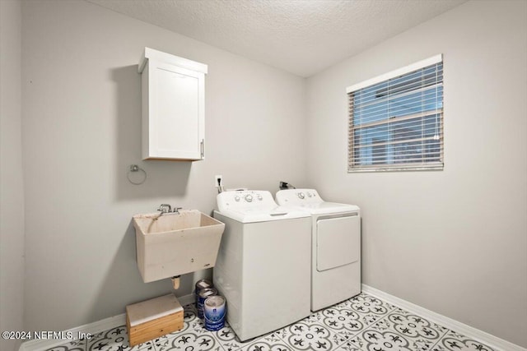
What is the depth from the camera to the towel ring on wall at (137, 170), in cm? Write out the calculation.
Opposite edges: (136, 164), (136, 185)
Real size across the line of sight ≈ 17.8 cm
Apparent size = 185 - 164 = 21 px
Focal length ≈ 240 px
Distance from the camera = focal length · real size / apparent size = 240 · 17.8 / 21 = 203.4 cm
